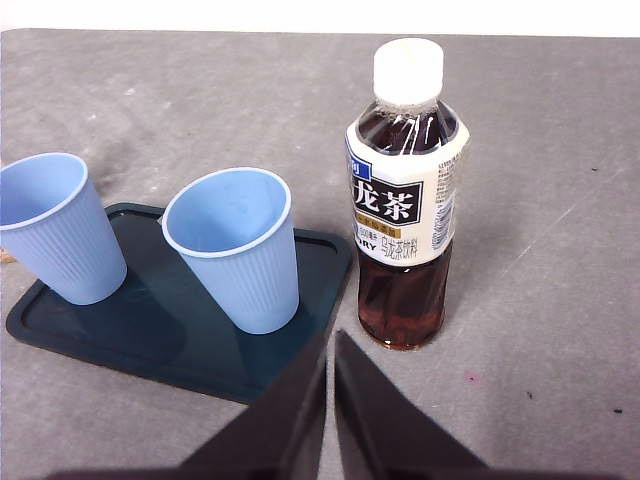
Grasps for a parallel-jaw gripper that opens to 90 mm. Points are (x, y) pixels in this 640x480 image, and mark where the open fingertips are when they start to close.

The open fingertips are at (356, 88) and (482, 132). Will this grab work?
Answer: Yes

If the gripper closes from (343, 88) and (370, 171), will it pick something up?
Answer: No

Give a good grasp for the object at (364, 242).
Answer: [[338, 96], [481, 142]]

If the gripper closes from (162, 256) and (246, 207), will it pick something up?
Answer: No

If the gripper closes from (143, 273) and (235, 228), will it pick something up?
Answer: Yes

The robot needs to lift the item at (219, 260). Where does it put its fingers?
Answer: [[172, 260], [299, 215]]

